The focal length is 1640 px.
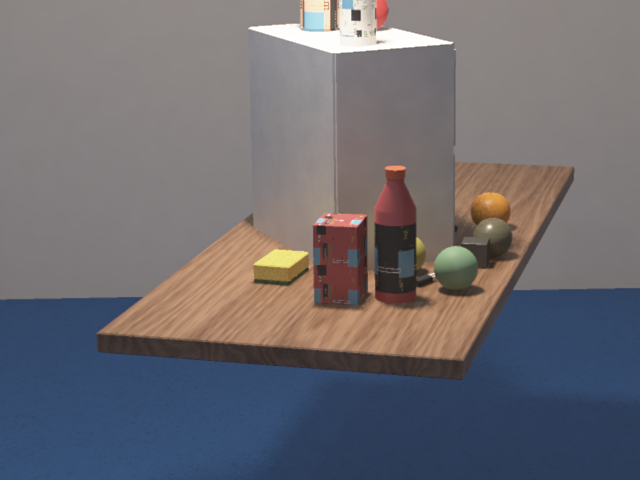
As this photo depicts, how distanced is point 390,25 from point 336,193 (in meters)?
2.458

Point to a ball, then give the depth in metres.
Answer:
(495, 235), 2.627 metres

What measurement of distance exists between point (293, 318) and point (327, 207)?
0.913 feet

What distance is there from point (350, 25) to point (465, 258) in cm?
40.9

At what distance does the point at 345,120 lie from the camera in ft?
8.277

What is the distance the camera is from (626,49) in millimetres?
4961

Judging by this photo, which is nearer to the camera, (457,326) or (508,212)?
(457,326)

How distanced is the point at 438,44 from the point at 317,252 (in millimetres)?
404

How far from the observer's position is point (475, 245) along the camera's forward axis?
259.0 centimetres

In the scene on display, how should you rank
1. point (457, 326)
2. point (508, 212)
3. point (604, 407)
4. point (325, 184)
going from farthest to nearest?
point (604, 407) > point (508, 212) > point (325, 184) > point (457, 326)

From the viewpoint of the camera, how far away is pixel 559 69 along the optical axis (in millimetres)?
4973

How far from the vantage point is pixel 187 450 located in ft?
12.782

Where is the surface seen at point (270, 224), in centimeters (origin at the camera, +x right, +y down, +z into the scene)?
(-8.5, -2.6, 280.4)

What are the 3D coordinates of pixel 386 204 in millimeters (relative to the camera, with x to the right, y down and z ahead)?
(97, -52, 2394)

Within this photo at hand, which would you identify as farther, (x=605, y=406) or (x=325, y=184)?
(x=605, y=406)

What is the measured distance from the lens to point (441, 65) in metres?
2.572

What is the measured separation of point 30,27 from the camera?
16.136 feet

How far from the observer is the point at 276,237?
9.140ft
